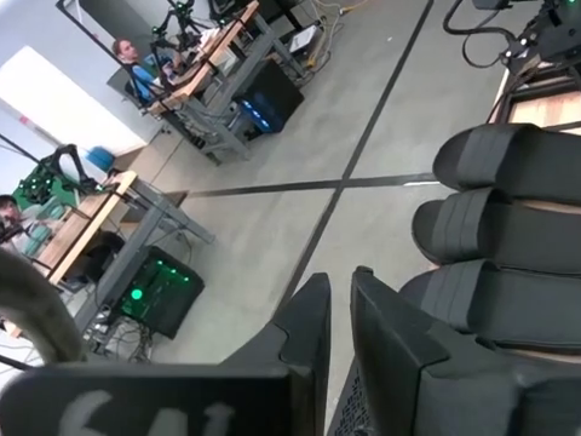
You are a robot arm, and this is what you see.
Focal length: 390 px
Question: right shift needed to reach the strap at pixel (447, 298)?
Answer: yes

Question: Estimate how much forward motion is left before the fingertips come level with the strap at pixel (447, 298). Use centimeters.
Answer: About 29.2cm, forward only.

